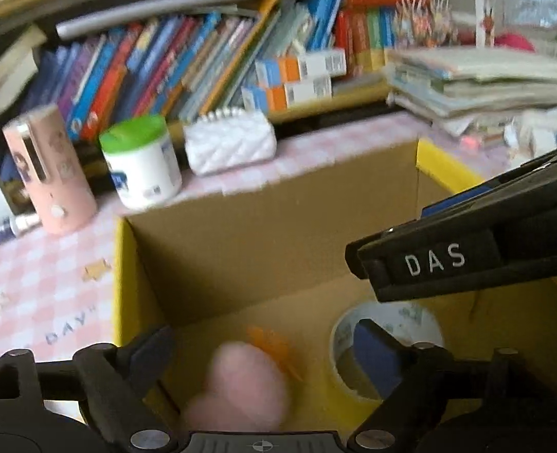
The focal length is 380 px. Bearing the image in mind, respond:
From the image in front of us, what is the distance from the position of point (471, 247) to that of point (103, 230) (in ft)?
1.54

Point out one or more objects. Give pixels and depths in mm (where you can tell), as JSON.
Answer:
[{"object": "yellow-edged cardboard box", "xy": [263, 240], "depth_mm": 296}, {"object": "pink plush ball", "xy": [243, 389], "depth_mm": 211}, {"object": "orange clip", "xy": [271, 343]}, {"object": "yellow tape roll", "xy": [412, 319], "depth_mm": 258}]

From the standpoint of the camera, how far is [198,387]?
0.27 metres

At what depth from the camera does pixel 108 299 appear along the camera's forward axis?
0.36m

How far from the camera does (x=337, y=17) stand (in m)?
0.63

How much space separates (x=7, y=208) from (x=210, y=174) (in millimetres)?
332

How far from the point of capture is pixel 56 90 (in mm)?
522

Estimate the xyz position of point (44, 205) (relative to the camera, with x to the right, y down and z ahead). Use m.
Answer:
(-0.310, -0.030, 0.444)

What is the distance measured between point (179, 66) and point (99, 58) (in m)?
0.13

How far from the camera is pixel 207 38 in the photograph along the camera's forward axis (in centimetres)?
57.1

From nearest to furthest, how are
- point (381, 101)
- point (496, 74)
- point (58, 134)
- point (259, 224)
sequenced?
point (259, 224), point (58, 134), point (496, 74), point (381, 101)

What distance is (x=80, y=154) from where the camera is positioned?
0.55 metres

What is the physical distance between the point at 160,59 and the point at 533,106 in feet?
1.98

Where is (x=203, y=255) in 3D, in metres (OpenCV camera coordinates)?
(-0.056, 0.021, 0.285)

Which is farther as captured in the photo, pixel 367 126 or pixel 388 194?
pixel 367 126

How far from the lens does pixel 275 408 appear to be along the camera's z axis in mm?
213

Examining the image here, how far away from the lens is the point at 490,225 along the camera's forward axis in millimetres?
81

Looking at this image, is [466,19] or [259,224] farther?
[466,19]
